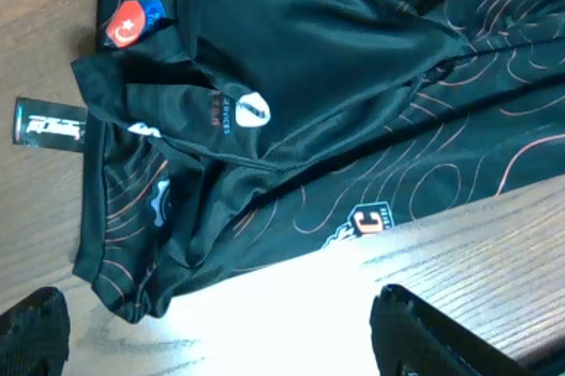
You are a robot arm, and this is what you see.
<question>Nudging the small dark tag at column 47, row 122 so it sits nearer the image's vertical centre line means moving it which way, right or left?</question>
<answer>Right.</answer>
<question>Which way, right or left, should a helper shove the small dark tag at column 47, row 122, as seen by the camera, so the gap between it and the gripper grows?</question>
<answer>Left.</answer>
